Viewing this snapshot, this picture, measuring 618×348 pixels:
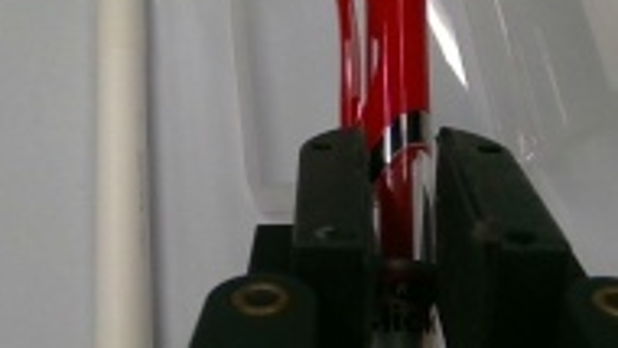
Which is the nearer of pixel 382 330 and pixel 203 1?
pixel 382 330

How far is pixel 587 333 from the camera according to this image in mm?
62

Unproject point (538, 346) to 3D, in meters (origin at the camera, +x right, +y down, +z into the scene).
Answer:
(0.022, 0.017, 0.069)

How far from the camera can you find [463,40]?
0.667 feet

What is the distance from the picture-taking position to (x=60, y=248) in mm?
181

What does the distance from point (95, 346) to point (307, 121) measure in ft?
0.255

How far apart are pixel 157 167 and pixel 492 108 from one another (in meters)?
0.093

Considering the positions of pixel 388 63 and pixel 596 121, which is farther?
pixel 596 121

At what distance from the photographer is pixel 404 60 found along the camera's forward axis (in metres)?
0.095

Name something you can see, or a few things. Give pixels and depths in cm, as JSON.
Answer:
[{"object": "red pen", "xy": [385, 21], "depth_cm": 9.7}]

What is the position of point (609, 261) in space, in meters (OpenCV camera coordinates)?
(0.077, 0.022, 0.180)

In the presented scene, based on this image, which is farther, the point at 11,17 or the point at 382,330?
the point at 11,17

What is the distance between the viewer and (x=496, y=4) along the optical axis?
0.208 meters

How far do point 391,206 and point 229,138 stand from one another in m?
0.105

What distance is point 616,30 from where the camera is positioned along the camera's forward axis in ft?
0.515

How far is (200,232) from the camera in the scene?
18.2 centimetres

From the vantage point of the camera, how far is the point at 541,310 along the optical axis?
69mm
